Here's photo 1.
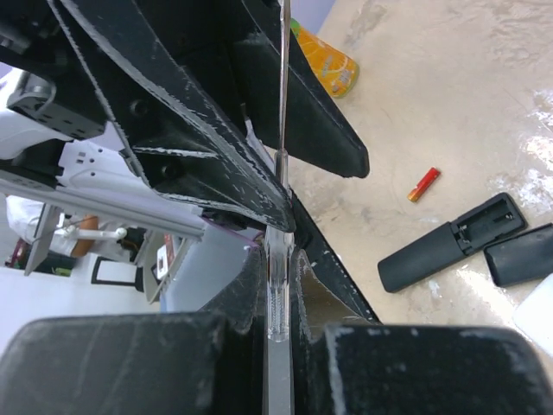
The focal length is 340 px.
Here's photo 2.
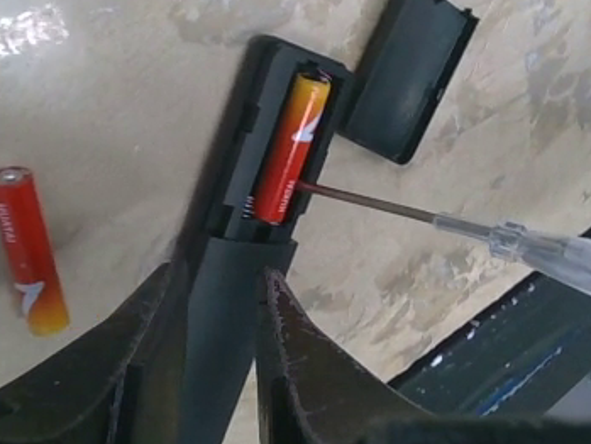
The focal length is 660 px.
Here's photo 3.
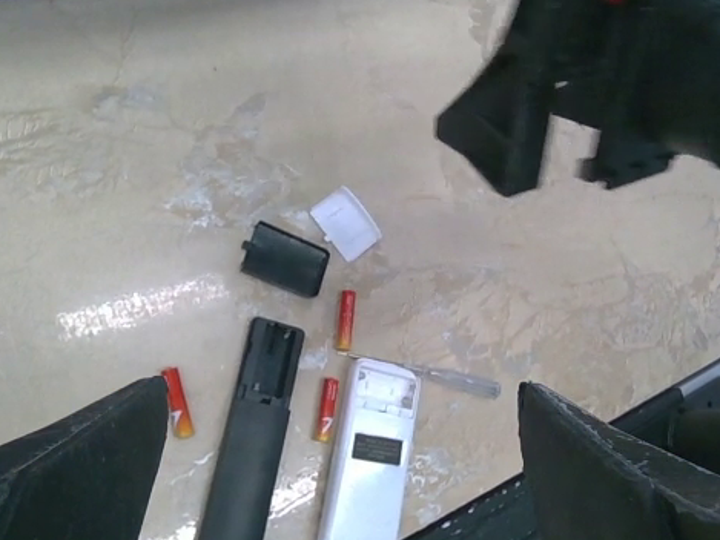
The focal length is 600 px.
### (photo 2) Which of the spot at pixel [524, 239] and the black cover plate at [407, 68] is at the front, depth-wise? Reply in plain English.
Comparing how far the spot at pixel [524, 239] and the black cover plate at [407, 68] are from the camera, the nearer is the spot at pixel [524, 239].

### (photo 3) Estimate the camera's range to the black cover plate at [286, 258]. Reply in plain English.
From where the picture was taken, the black cover plate at [286, 258] is about 41.3 cm away.

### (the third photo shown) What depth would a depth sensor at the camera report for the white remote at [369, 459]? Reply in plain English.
Along the camera's viewing axis, the white remote at [369, 459] is 39.7 cm out.

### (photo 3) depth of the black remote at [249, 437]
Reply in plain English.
The black remote at [249, 437] lies at roughly 37.3 cm from the camera.

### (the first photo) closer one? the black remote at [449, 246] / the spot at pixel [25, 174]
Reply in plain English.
Between the black remote at [449, 246] and the spot at pixel [25, 174], the one more in the foreground is the black remote at [449, 246].

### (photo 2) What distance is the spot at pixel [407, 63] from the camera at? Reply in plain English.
The image puts the spot at pixel [407, 63] at a depth of 21.1 cm.

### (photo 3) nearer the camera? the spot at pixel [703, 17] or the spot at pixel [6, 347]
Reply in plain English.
Of the spot at pixel [703, 17] and the spot at pixel [6, 347], the camera is closer to the spot at pixel [703, 17].

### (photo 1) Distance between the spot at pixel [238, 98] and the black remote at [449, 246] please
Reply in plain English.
The segment joining the spot at pixel [238, 98] and the black remote at [449, 246] has a length of 25.5 cm.

